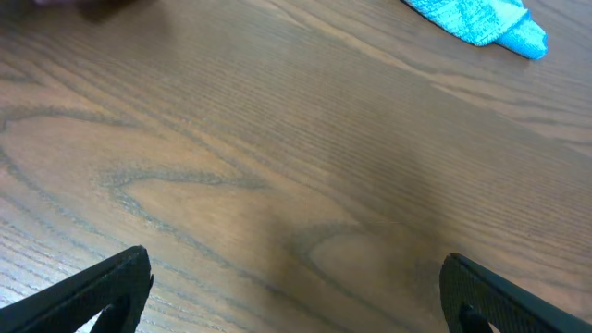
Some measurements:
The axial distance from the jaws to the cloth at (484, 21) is 313 mm.
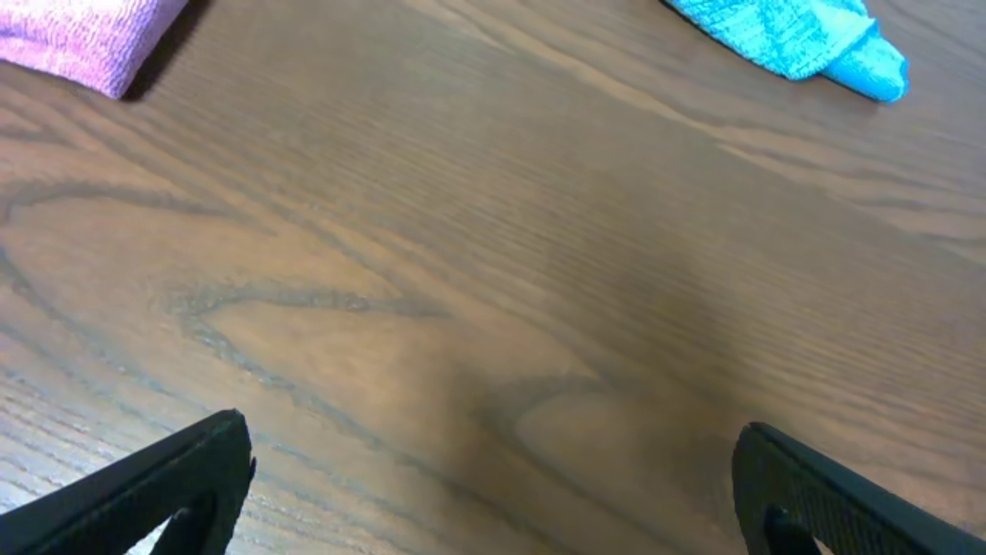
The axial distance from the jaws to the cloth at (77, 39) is 184 mm.
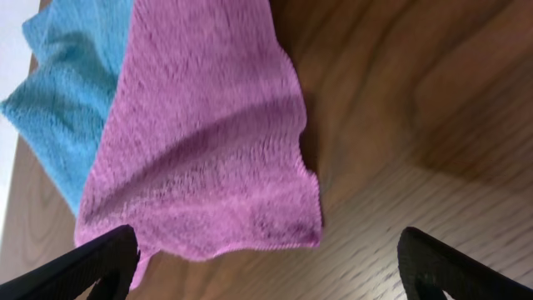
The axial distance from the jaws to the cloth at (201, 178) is 72 mm.
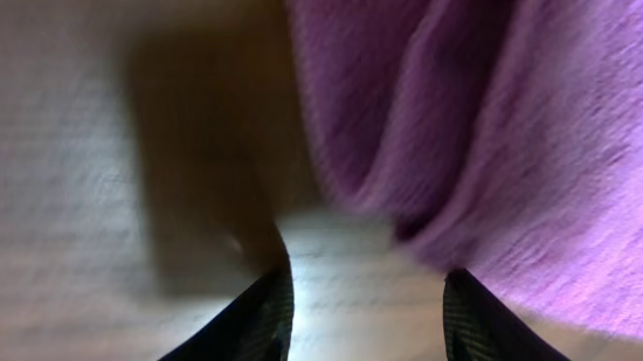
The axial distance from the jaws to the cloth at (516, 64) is 18 mm.
